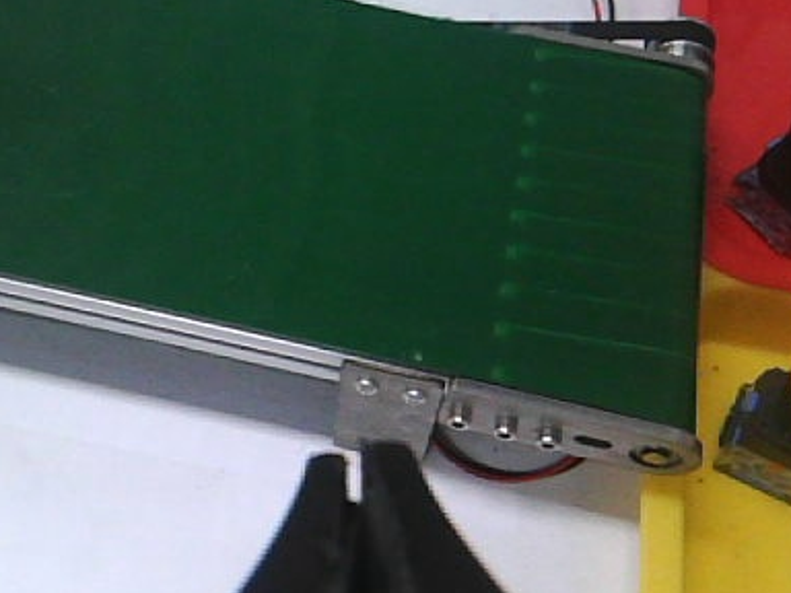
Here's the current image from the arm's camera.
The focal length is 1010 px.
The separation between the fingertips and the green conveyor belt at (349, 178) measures 239 millimeters.
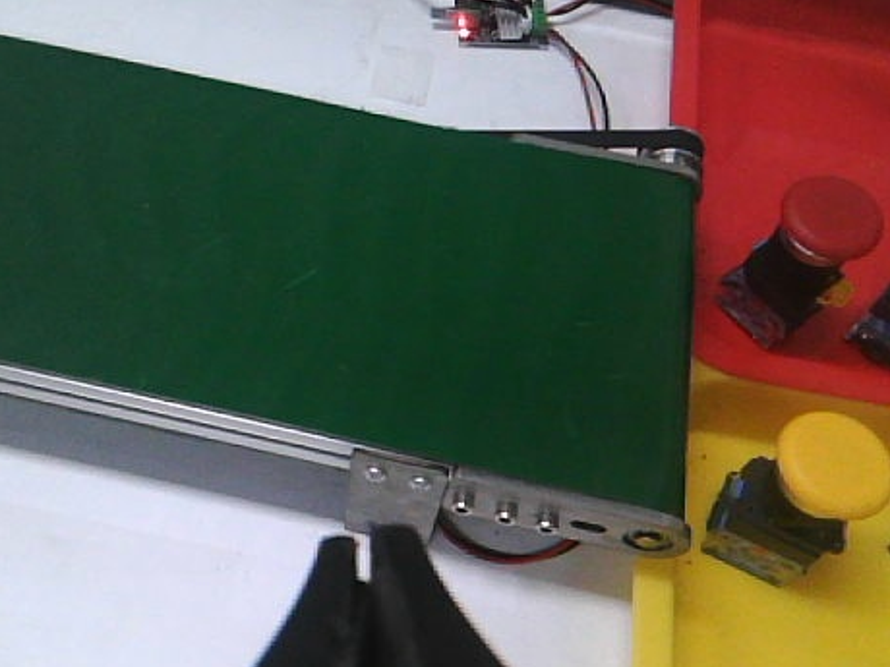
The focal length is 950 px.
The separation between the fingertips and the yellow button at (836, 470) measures 246 millimeters.
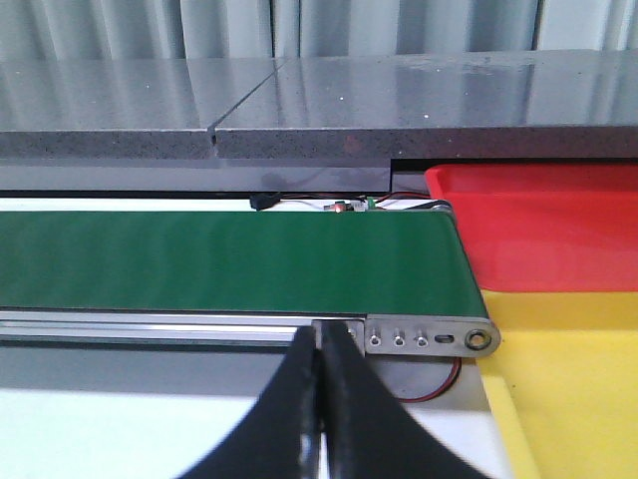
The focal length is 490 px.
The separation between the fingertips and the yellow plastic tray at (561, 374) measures 294 millimeters.
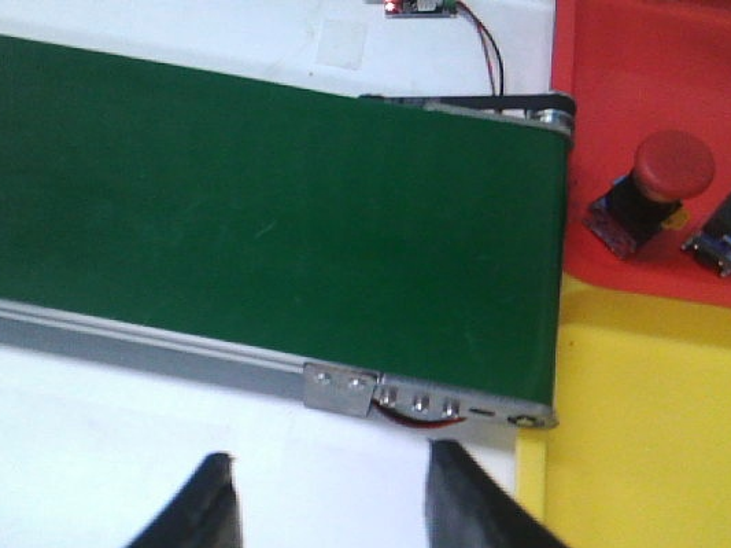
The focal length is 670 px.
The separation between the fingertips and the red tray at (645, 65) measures 441 millimeters.
